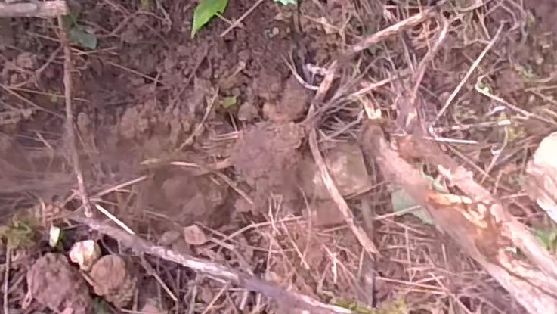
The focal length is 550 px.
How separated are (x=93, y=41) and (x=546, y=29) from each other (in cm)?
42.4

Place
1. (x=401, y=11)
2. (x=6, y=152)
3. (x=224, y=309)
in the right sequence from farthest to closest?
(x=224, y=309)
(x=401, y=11)
(x=6, y=152)

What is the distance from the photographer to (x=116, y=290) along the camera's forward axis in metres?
0.450

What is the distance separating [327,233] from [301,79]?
0.151m

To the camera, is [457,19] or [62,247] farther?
[457,19]

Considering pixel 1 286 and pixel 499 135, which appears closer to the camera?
pixel 1 286

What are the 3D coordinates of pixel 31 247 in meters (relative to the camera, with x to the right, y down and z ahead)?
(-0.190, 0.069, 0.415)

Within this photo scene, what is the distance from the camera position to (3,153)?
1.306 ft

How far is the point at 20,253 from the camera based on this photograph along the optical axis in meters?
0.419

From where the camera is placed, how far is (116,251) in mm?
460

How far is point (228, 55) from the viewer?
19.05 inches

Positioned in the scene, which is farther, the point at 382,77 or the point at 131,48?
the point at 382,77

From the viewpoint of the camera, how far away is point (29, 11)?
0.355 metres

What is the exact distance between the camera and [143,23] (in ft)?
1.432

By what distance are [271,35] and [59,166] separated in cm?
21.1

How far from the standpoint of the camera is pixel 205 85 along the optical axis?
0.471m

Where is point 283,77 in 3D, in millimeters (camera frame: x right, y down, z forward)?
(4, -72, 492)

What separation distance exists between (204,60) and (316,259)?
0.692 ft

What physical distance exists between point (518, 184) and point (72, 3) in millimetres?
462

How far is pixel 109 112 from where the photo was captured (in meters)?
0.463

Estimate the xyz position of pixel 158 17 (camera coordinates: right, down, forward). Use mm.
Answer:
(-100, -116, 442)

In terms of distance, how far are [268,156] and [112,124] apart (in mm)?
137

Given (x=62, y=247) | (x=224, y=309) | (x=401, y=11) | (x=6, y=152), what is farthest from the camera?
(x=224, y=309)
